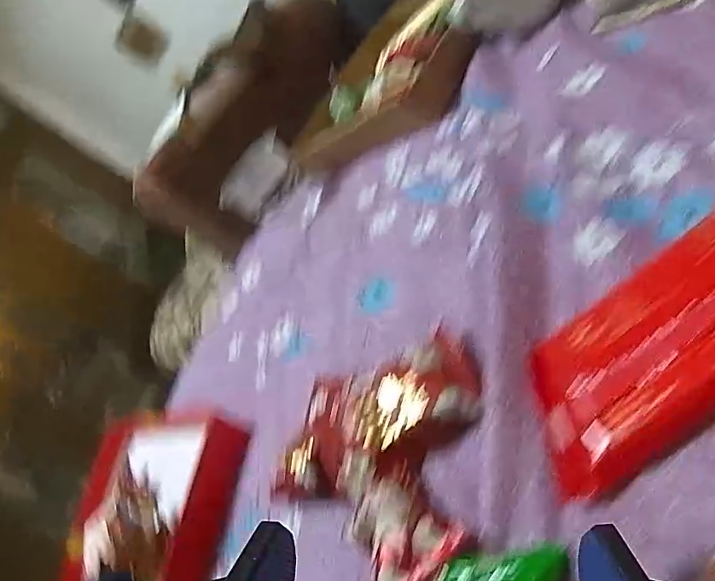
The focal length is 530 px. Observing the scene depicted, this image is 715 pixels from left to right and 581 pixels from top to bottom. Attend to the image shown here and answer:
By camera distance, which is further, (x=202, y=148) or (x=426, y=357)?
(x=202, y=148)

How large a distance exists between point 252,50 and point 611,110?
4.709 feet

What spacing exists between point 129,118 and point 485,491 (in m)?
3.259

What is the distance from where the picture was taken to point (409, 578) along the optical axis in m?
0.170

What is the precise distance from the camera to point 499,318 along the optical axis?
21.2cm

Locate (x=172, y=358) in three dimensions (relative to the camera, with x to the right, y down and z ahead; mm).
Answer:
(-985, 326, 2657)

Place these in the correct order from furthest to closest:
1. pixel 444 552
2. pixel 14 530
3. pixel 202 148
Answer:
1. pixel 14 530
2. pixel 202 148
3. pixel 444 552

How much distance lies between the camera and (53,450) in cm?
264.4

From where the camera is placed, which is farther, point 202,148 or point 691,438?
point 202,148

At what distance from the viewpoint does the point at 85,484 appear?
2.701 meters

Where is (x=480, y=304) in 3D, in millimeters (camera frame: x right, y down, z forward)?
(54, 6, 229)

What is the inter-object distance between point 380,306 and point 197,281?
2.372 metres

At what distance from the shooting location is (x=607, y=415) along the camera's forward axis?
0.140 metres

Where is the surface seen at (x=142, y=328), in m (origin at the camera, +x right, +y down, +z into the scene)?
(-1.360, 0.186, 3.132)

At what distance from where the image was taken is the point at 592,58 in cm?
27.8

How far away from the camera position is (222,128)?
1.422 metres

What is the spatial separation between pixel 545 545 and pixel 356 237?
0.270 metres

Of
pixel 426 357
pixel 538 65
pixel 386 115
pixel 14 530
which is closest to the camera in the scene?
pixel 426 357

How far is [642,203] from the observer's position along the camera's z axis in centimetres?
19.0

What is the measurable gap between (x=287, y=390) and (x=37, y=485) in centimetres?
305.5

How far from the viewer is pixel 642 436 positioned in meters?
0.130

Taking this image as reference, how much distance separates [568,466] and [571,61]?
264mm

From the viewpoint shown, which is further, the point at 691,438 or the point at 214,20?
the point at 214,20
